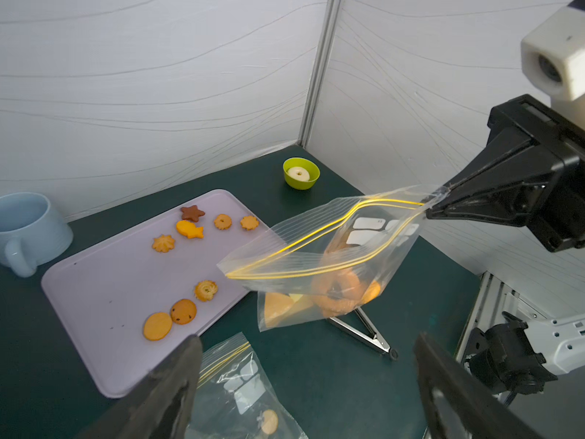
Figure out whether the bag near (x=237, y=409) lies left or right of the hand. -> left
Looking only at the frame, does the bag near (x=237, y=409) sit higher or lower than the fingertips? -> Lower
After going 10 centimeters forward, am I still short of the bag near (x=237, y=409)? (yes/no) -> Yes
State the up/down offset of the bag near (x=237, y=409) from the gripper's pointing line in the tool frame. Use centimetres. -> 32 down
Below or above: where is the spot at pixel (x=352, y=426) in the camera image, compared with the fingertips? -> Below
